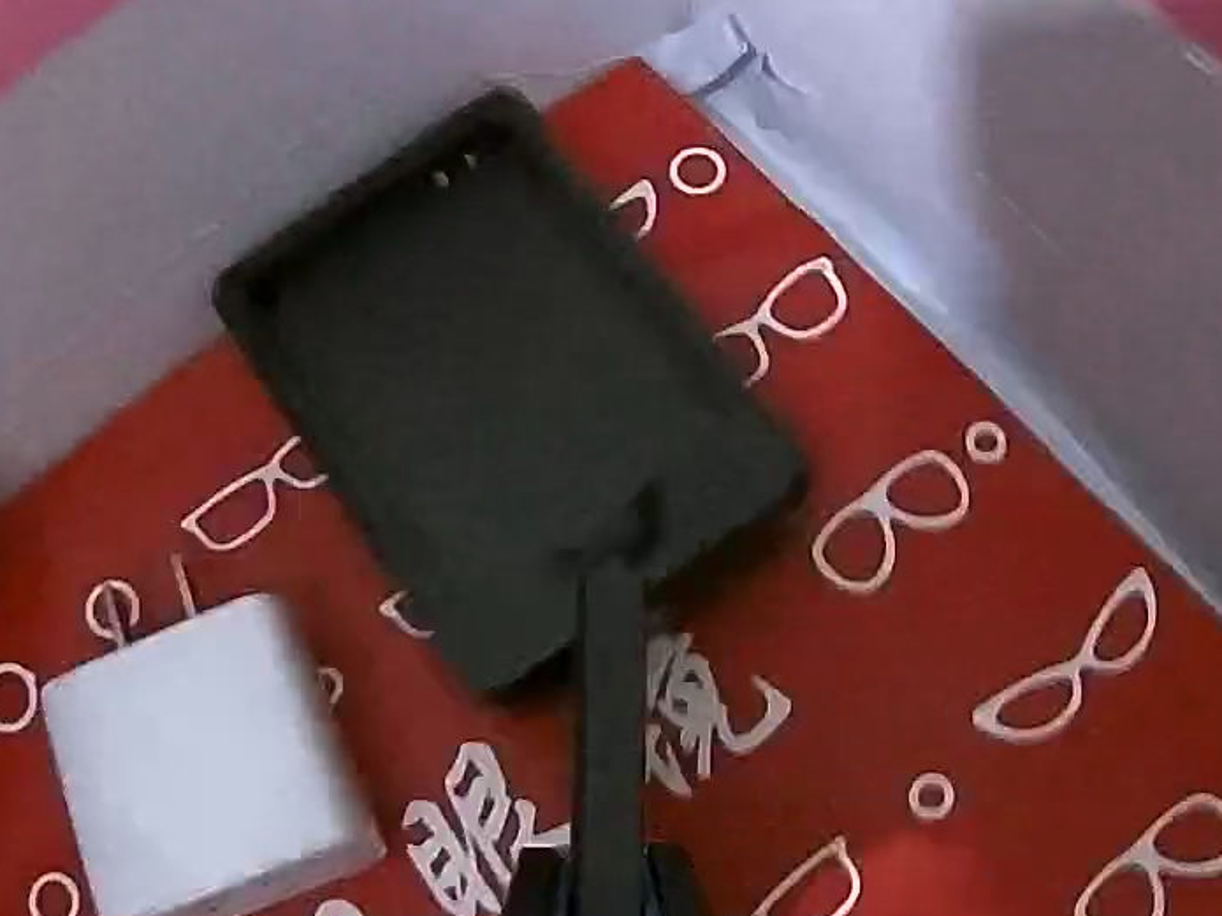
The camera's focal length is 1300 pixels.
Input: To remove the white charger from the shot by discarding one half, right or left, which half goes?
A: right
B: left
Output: B: left
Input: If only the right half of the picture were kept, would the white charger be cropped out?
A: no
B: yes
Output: B: yes
